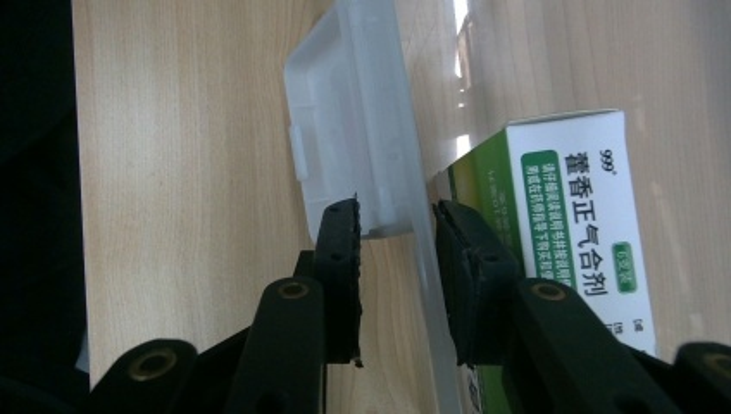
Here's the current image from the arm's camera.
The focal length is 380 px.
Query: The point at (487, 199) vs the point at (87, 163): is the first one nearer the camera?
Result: Yes
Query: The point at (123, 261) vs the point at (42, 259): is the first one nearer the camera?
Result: Yes
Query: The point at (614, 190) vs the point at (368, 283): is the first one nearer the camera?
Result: Yes
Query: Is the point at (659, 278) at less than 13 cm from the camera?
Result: No
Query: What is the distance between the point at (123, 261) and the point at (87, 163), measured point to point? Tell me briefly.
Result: Approximately 5.3 cm.
